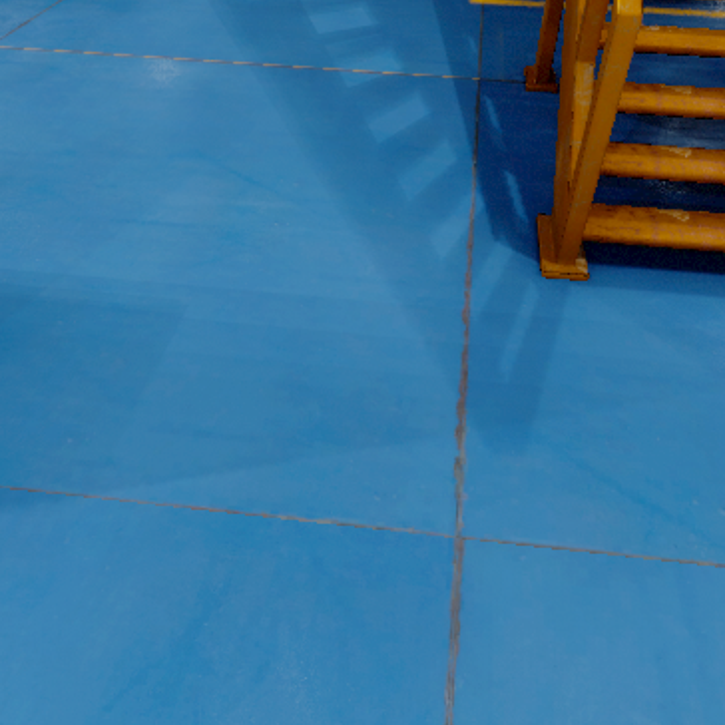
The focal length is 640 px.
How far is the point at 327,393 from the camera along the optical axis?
2.65 metres

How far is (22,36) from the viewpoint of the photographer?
557 centimetres

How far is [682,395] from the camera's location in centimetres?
260

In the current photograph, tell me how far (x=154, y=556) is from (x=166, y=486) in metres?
0.27

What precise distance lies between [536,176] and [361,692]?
3.13 meters

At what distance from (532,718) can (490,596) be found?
0.36 m

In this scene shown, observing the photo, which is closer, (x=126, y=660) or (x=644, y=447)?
(x=126, y=660)

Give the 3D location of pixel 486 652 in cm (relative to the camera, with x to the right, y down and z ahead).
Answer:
(38, 87, 189)

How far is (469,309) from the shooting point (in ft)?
9.87

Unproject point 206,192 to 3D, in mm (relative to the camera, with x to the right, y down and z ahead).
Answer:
(-901, -990, 3777)

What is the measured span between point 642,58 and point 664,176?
2.79m

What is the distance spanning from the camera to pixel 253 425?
253 centimetres

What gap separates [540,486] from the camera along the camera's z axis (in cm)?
230

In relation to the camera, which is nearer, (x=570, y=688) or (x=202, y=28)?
(x=570, y=688)

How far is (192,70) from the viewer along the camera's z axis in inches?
199

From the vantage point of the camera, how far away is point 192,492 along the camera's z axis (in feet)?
7.61

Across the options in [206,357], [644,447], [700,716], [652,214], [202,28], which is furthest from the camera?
[202,28]

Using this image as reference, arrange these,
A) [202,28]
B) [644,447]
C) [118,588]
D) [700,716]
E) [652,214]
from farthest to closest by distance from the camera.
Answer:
[202,28], [652,214], [644,447], [118,588], [700,716]

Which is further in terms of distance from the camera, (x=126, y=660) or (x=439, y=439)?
(x=439, y=439)

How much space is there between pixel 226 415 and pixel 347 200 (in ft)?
5.50

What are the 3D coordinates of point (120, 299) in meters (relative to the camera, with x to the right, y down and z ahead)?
(-1.14, -0.30, 3.09)

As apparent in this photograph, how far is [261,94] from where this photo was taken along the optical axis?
4.74 meters

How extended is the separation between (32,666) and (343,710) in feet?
3.02
